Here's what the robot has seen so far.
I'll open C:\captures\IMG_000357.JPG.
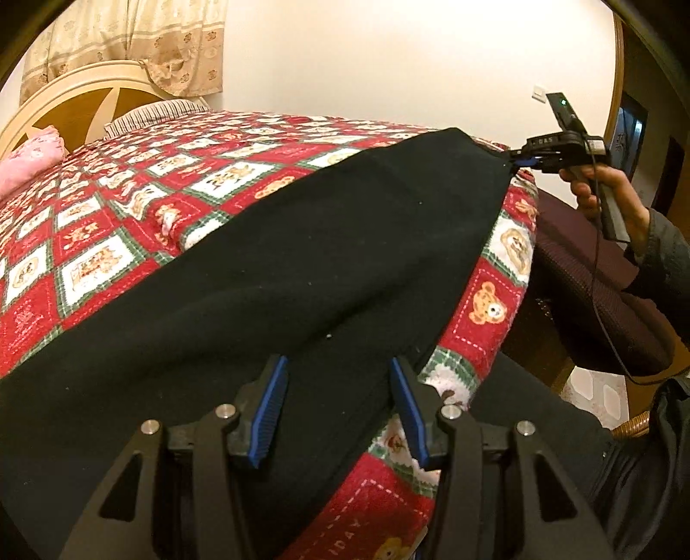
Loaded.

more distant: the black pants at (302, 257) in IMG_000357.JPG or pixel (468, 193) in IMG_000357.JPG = pixel (468, 193) in IMG_000357.JPG
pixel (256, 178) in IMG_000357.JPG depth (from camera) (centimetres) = 23.6
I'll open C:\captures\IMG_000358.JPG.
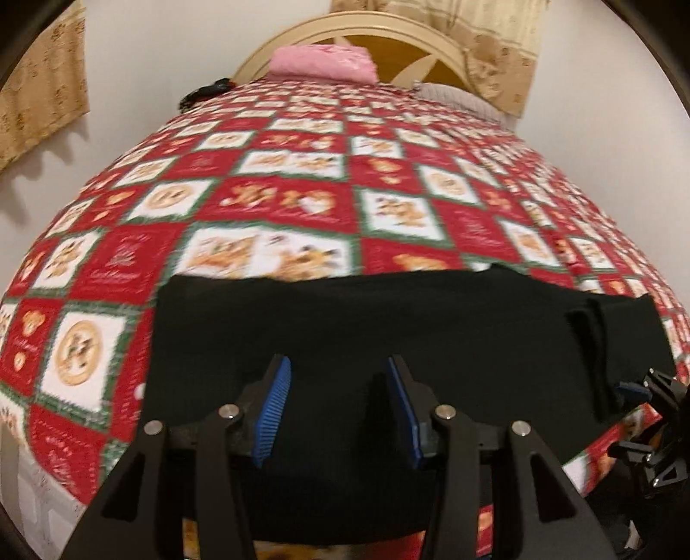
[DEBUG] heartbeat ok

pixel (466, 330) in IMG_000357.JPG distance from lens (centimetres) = 14.4
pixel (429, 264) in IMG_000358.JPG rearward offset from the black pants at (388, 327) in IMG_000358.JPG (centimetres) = 5.8
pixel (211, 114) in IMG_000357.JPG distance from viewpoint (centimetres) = 97.9
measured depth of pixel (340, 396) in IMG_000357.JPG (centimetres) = 10.6
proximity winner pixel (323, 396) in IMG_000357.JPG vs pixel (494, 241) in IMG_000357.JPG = pixel (323, 396) in IMG_000357.JPG
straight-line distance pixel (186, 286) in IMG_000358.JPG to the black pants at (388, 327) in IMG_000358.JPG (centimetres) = 12.8
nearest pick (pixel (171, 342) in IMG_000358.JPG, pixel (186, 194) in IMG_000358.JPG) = pixel (171, 342) in IMG_000358.JPG
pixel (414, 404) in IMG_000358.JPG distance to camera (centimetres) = 7.9
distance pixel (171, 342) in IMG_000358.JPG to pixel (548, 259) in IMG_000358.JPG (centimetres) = 39.1
